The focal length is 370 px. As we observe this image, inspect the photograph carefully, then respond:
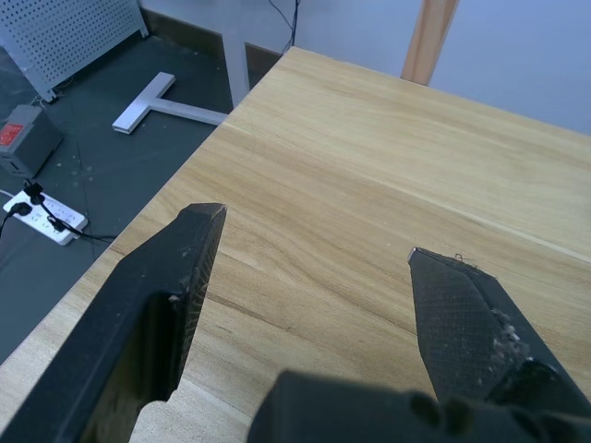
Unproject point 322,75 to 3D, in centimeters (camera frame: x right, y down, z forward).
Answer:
(2.4, -12.8, 32.0)

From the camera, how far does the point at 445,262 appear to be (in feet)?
0.290

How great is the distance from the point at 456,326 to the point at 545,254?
0.532ft

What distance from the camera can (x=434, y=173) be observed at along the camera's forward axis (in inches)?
9.48

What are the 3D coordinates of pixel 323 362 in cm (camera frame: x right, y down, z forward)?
(1.4, 6.9, 17.7)

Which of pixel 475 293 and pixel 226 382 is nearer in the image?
pixel 475 293

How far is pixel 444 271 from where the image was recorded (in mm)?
86

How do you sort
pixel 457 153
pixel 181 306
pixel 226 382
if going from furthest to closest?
1. pixel 457 153
2. pixel 226 382
3. pixel 181 306

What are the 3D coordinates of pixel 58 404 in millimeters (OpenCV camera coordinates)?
(-34, 26, 51)

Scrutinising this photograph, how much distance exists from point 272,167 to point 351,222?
0.245 ft

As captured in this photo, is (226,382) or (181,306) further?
(226,382)

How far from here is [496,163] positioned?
0.786 ft

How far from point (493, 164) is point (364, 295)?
0.427 ft

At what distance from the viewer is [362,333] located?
0.598 feet

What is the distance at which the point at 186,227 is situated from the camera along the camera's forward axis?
0.078 m

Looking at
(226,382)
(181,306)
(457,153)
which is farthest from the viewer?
(457,153)

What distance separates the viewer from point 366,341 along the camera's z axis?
18.0 centimetres

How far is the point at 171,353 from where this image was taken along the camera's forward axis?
6.7 centimetres

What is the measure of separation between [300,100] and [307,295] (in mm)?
176

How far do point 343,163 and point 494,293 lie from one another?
0.189 m

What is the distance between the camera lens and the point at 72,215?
3.724 feet

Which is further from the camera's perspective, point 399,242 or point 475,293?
point 399,242
